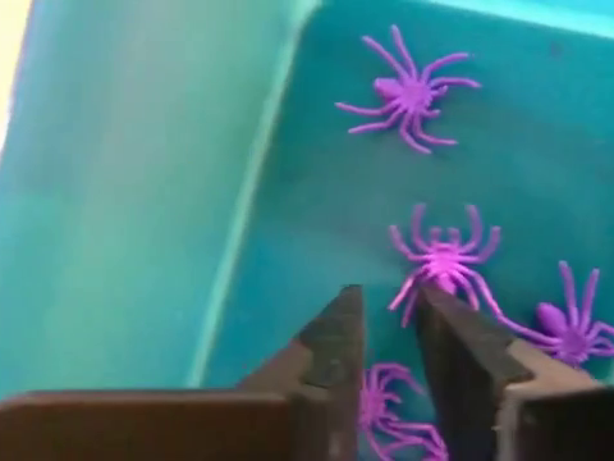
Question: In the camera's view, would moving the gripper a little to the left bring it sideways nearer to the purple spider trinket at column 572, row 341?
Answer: no

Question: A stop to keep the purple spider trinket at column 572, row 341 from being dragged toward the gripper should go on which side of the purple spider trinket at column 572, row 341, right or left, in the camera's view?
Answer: left

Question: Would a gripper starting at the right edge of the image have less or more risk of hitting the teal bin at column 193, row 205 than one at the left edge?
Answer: less

